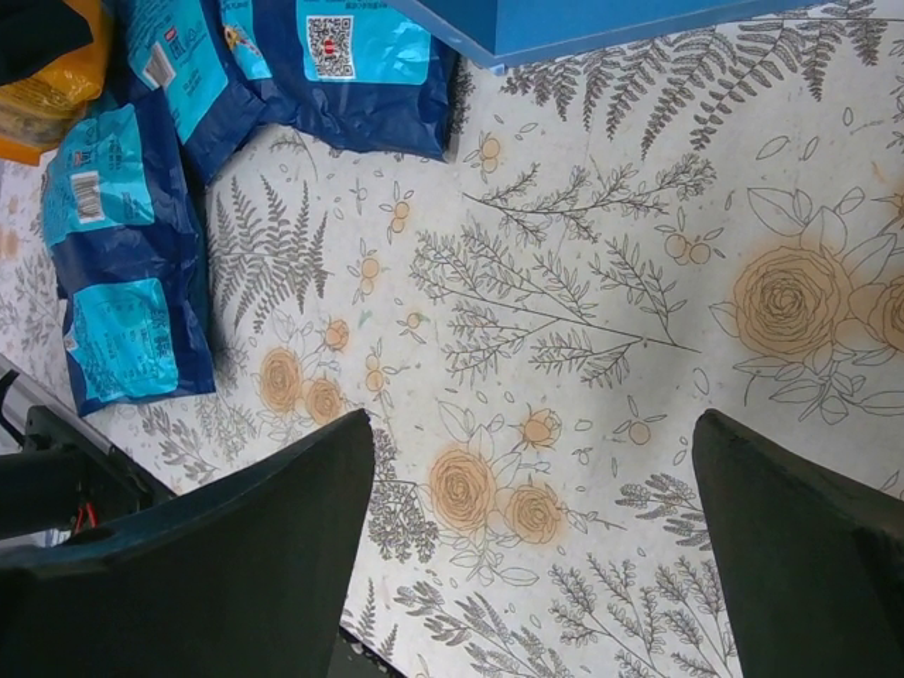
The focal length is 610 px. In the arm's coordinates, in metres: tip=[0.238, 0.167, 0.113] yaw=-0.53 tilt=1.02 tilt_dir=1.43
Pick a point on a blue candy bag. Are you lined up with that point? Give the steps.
Blue candy bag: pixel (123, 236)
Going straight down, the gripper lands at: (679, 398)
Offset right in the image ≈ -0.344 m
Offset up in the image ≈ 0.096 m
Image right, in the arm's axes = (cos(yaw), sin(yaw)) = (cos(-0.53), sin(-0.53)) = (0.863, -0.506)
Image up, in the arm's axes = (-sin(yaw), cos(yaw)) = (0.506, 0.863)
Move = offset right · image right + offset up · image up = -0.344 · (0.863, -0.506) + 0.096 · (0.506, 0.863) = (-0.248, 0.257) m
Target = tip + move = (0.238, 0.167) + (-0.248, 0.257) = (-0.010, 0.424) m
Length of the move = √((-0.248)² + 0.257²) = 0.357 m
Lined up (within 0.02 m)? 0.357 ≥ 0.02, so no
